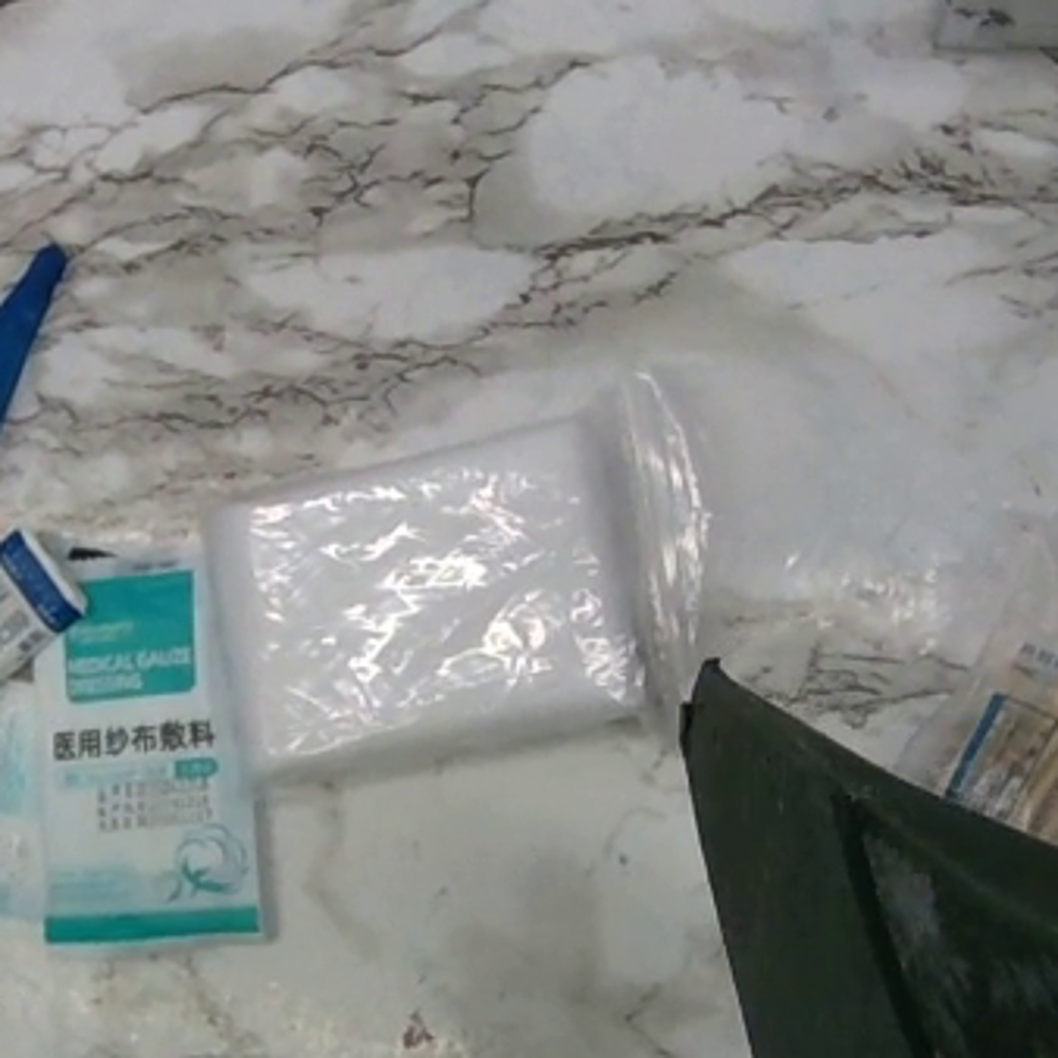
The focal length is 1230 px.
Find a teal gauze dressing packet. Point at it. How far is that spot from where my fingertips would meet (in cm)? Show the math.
Where the fingertips would meet: at (333, 714), depth ≈ 14.9 cm
Teal gauze dressing packet: at (136, 771), depth ≈ 31.0 cm
Forward = object depth - fingertip depth = 31.0 - 14.9 = 16.1 cm
Right of the fingertips ≈ -5.6 cm
Down from the fingertips ≈ 3.6 cm
Distance = √(forward² + right² + down²) = √(16.1² + (-5.6)² + 3.6²) = 17.4 cm
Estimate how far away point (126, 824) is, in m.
0.308
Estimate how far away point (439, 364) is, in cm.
31.3
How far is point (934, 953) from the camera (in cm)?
8.4
